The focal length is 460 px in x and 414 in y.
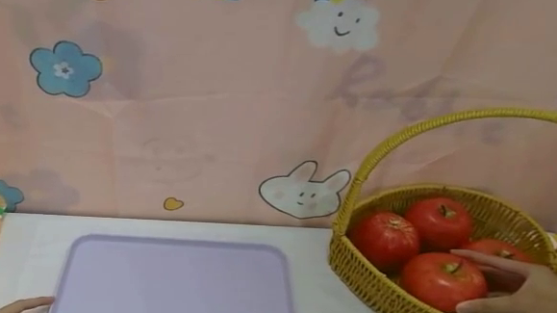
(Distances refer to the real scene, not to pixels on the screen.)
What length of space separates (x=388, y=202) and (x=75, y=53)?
481 millimetres

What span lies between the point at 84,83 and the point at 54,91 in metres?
0.04

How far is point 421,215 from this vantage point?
0.68m

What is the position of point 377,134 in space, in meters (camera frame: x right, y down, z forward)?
(0.122, -0.030, 0.660)

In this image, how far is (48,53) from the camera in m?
0.51

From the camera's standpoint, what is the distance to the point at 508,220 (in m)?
0.72

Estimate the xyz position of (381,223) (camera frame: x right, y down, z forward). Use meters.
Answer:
(0.127, 0.096, 0.645)

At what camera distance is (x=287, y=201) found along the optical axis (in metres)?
0.70

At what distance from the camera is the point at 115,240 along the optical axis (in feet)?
2.07

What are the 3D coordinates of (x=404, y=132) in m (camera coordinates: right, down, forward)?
(0.123, -0.025, 0.527)

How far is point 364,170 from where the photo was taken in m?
0.55

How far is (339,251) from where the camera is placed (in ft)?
2.06

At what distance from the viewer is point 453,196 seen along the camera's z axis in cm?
73.1

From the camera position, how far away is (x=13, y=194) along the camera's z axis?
2.101 feet
